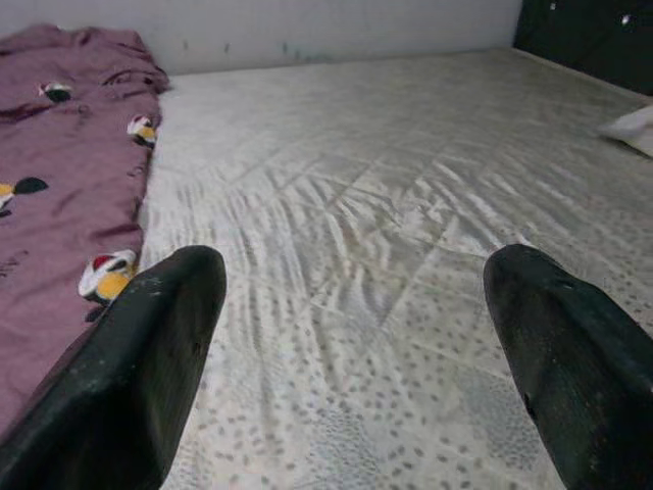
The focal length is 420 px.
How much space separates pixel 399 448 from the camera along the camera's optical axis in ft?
1.246

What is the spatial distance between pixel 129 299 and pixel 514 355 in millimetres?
78

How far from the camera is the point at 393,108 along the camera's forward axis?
3.419ft

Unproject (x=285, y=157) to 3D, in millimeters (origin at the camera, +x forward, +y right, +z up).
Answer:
(831, -89, 176)

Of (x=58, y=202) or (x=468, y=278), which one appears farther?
(x=58, y=202)

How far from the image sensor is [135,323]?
6.5 cm

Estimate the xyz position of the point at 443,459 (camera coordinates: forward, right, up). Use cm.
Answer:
(37.1, 10.2, -19.3)

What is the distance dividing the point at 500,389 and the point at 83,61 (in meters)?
1.196

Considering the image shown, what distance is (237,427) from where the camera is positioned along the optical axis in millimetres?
397

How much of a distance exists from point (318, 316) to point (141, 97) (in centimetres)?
81.9

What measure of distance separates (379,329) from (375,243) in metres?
0.162

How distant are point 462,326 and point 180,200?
1.641 feet

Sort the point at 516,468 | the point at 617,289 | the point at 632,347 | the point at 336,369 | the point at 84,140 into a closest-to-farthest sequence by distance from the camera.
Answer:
the point at 632,347 < the point at 516,468 < the point at 336,369 < the point at 617,289 < the point at 84,140

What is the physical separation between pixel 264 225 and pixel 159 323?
59.3 centimetres

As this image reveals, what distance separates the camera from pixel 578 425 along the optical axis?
0.222 ft

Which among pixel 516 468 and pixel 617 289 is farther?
pixel 617 289

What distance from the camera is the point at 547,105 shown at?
3.481 ft

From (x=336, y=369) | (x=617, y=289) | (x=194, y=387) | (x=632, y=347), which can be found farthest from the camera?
(x=617, y=289)

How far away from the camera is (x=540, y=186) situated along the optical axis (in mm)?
741

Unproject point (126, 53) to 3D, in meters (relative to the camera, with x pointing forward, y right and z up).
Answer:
(1.111, -0.548, 0.518)

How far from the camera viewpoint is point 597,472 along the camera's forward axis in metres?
0.064

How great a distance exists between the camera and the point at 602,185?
0.745m

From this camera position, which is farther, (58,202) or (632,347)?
(58,202)
